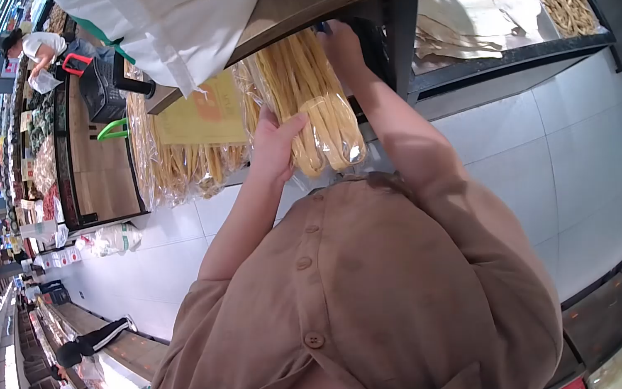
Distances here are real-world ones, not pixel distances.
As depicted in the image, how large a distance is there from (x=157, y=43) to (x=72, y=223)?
2.04 m

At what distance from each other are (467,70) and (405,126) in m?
0.24

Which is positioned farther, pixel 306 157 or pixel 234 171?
pixel 234 171

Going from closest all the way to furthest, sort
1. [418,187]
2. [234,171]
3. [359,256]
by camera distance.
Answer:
[359,256] < [418,187] < [234,171]

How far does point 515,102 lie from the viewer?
995 millimetres

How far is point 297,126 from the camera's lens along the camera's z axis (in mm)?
346

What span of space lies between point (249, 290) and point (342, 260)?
98mm

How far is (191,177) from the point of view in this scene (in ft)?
1.70

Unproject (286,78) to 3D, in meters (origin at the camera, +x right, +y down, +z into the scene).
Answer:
(-0.035, -0.171, 0.348)

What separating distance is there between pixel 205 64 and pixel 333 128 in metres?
0.23

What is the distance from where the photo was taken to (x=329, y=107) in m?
0.34

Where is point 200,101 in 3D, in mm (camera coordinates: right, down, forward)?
(-128, -108, 263)

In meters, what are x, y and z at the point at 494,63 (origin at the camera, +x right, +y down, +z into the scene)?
(0.382, -0.255, 0.368)

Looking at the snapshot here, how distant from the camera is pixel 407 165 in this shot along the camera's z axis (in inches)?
13.63

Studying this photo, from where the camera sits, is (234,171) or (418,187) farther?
(234,171)

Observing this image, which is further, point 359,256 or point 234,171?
point 234,171

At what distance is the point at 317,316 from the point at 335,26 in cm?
43.0

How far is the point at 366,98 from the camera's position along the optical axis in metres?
0.36

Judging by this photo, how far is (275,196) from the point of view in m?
0.37

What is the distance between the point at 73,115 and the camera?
1.39 meters

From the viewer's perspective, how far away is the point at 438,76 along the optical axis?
41.3 centimetres

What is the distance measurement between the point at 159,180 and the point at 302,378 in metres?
0.52

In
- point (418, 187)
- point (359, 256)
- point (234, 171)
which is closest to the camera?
point (359, 256)
